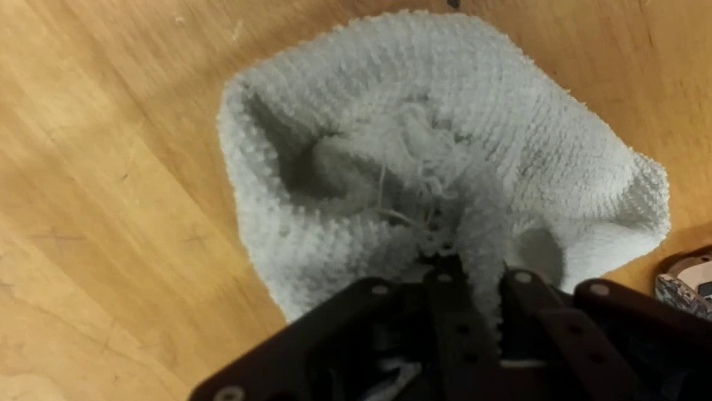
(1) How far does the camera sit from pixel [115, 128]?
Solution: 22 cm
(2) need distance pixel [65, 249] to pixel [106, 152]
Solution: 6 cm
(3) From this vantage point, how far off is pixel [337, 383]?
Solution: 11 cm
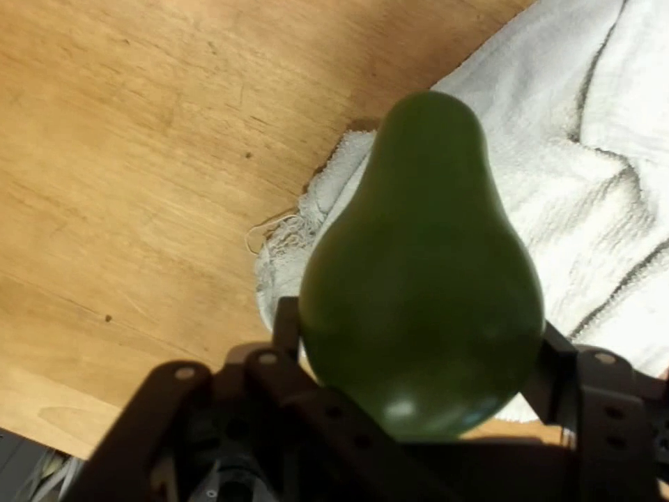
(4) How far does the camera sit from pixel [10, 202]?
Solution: 35 cm
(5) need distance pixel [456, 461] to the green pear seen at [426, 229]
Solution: 6 cm
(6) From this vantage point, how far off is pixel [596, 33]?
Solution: 29 cm
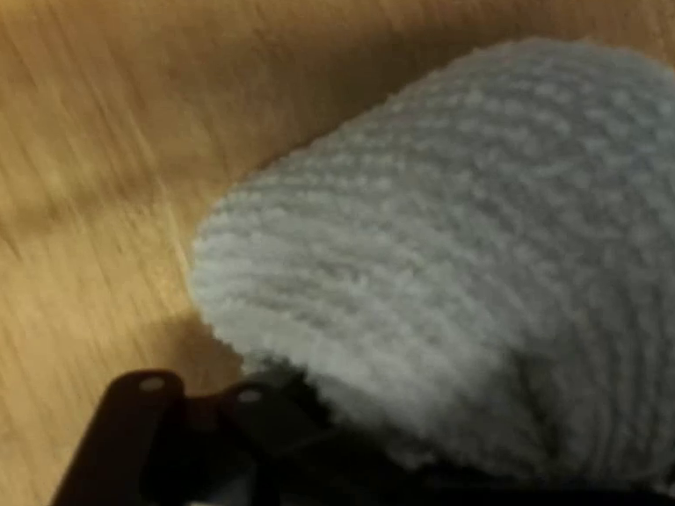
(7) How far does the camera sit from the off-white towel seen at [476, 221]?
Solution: 11 cm
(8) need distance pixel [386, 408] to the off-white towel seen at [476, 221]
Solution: 4 cm
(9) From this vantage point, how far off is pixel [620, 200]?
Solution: 11 cm
